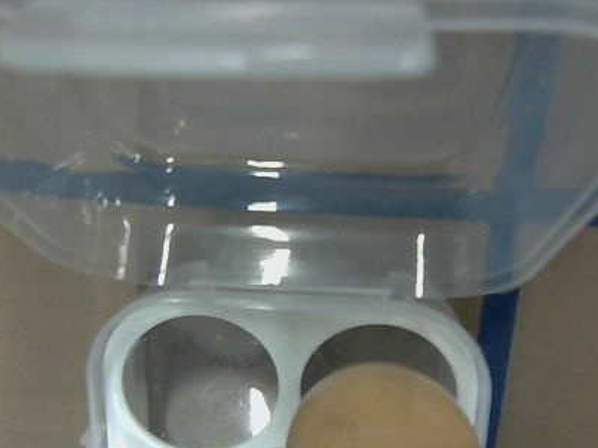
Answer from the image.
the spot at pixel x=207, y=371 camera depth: 19.4 centimetres.
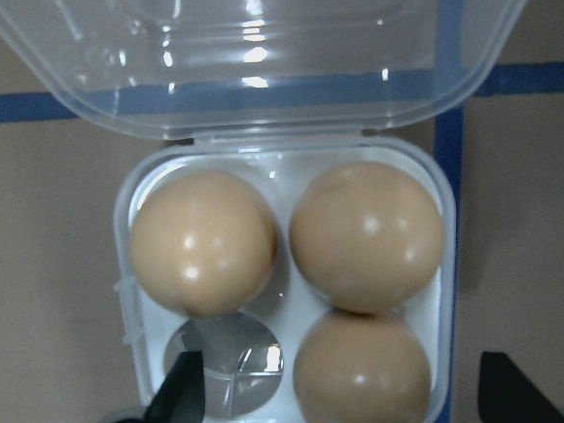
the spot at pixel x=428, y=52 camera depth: 15.4 centimetres.
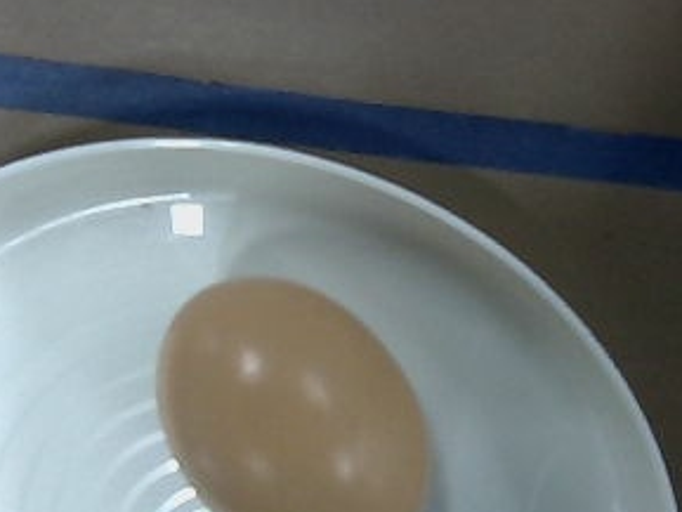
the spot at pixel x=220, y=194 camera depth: 19.9 centimetres.
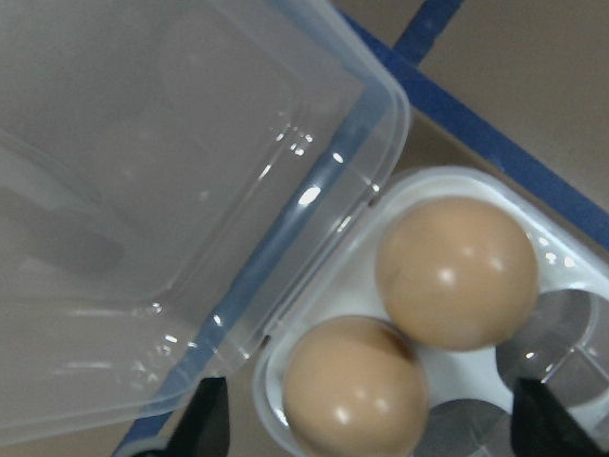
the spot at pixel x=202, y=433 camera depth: 12.0 centimetres.
